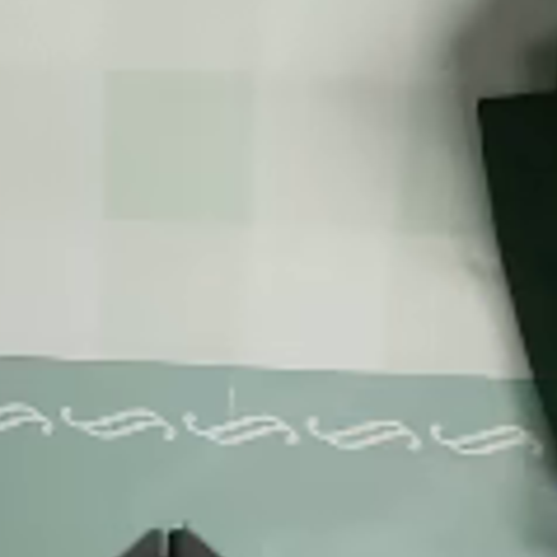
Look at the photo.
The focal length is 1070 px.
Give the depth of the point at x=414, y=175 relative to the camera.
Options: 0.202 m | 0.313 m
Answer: 0.313 m
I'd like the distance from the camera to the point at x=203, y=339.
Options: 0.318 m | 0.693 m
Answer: 0.318 m
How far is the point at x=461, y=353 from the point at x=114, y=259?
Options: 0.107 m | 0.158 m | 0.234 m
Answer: 0.107 m
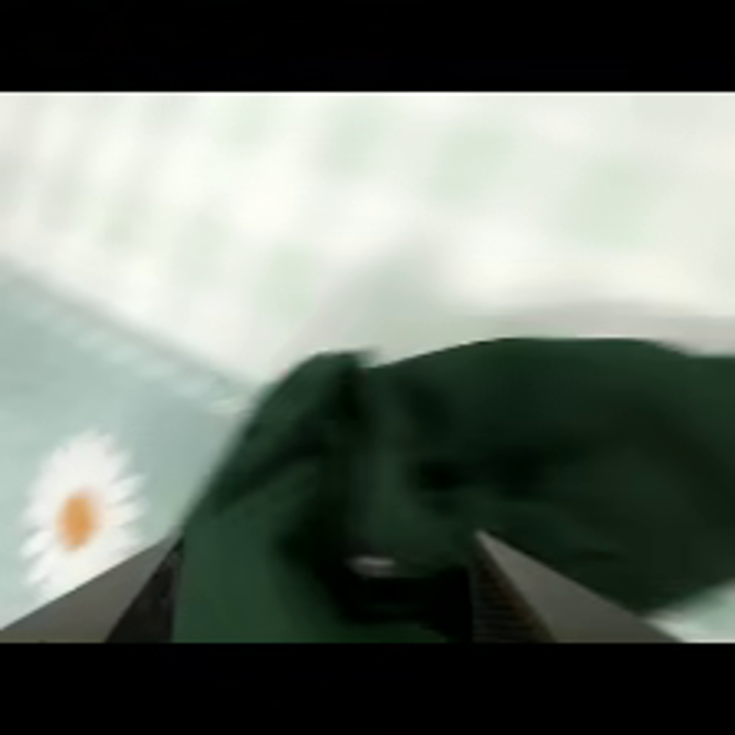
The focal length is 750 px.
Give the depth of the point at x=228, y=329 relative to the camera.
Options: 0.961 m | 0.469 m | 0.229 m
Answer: 0.469 m
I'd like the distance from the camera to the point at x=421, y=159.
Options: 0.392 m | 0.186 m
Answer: 0.392 m
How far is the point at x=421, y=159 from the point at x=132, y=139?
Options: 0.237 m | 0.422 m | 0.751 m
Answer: 0.237 m
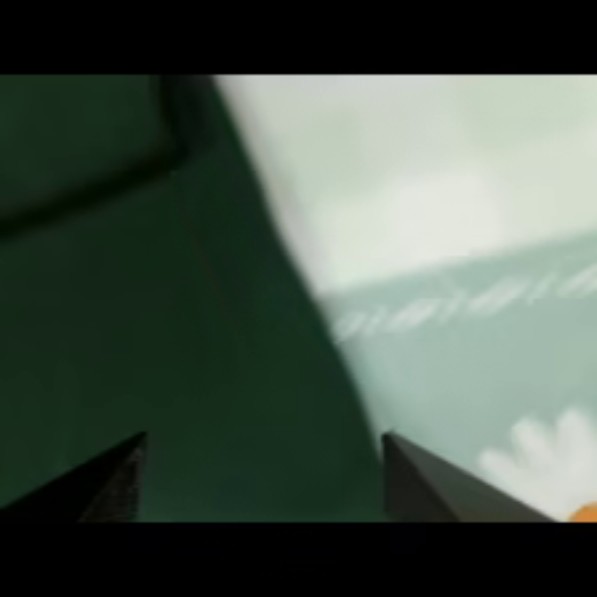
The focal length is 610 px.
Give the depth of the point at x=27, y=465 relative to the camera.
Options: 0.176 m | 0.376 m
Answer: 0.376 m
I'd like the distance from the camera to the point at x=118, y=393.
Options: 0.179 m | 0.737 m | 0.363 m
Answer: 0.363 m
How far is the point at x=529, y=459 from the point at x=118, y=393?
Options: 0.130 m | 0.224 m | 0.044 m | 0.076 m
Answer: 0.224 m
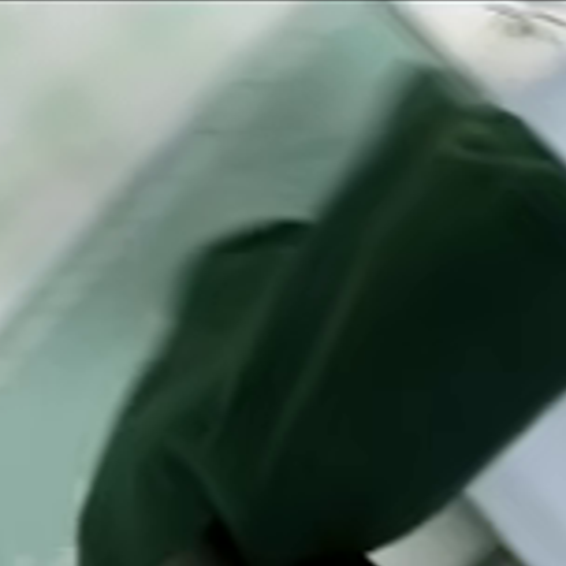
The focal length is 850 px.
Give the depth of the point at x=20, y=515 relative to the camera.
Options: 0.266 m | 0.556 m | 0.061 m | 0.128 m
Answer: 0.556 m
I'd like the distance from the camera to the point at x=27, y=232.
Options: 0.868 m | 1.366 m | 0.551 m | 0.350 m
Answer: 0.551 m
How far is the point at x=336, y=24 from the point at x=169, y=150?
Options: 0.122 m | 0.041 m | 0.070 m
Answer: 0.122 m
